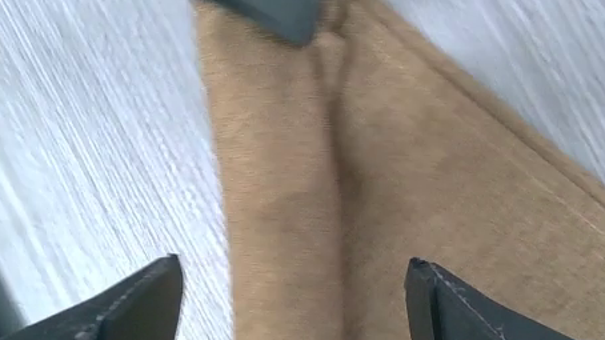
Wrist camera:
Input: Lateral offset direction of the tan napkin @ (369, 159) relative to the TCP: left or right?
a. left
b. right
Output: b
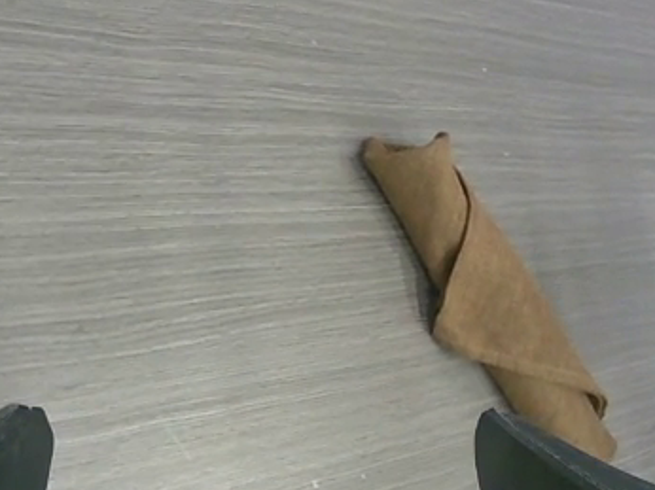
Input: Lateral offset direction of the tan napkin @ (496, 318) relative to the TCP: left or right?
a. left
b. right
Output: b
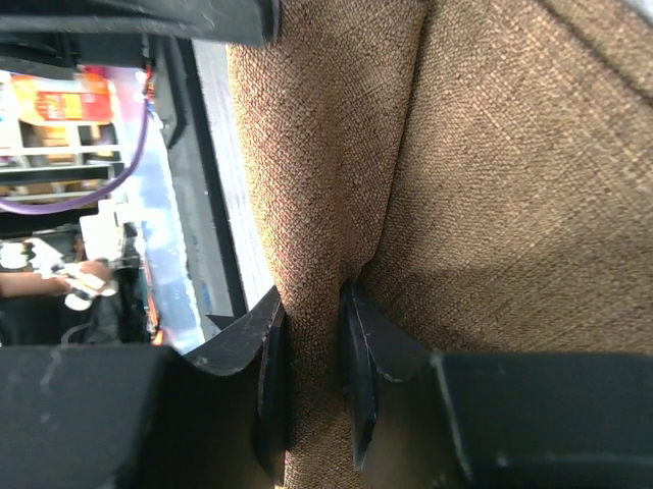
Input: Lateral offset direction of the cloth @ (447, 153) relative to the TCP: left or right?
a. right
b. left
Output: a
